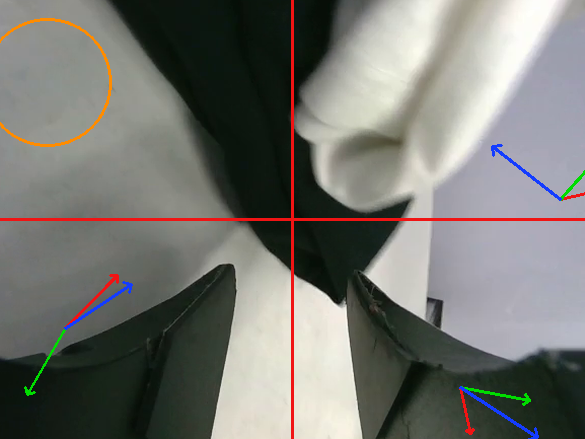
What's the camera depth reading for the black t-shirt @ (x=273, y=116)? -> 12.9 cm
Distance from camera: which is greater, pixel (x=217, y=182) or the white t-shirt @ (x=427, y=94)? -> Pixel (x=217, y=182)
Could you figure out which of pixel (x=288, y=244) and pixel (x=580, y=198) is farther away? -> Pixel (x=580, y=198)
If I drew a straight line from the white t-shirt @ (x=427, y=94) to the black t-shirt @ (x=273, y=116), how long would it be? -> 4.7 cm
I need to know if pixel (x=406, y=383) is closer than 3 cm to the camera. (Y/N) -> N
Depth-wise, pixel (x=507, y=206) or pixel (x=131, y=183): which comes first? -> Pixel (x=131, y=183)
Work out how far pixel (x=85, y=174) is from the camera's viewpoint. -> 11.2 cm
